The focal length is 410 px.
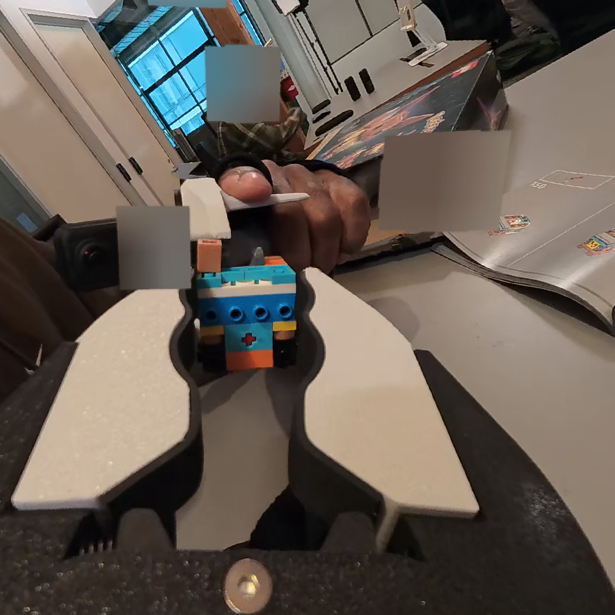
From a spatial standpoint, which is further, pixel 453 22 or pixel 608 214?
pixel 453 22

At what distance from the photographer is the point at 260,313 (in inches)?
5.23

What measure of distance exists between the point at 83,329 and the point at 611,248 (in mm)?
396

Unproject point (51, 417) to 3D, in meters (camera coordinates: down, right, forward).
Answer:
(0.020, -0.047, 0.069)

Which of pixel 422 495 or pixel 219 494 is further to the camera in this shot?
pixel 219 494

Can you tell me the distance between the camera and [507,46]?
3729mm

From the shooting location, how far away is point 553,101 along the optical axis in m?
0.539

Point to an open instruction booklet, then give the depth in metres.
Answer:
[587, 258], 0.269 metres

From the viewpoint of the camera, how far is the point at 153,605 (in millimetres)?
46

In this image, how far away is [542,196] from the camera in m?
0.374

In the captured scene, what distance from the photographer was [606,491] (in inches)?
7.38

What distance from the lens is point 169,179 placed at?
3810 mm

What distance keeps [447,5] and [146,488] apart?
4.331m

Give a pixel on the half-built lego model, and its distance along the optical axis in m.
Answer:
(246,317), 0.132 m

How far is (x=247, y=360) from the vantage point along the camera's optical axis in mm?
135

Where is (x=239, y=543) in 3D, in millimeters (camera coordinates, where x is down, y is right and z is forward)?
(140, -43, 244)

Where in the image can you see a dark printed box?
(422, 120)

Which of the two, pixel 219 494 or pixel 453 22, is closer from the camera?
pixel 219 494

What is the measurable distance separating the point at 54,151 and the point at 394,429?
125.85 inches

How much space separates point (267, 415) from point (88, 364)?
0.844ft
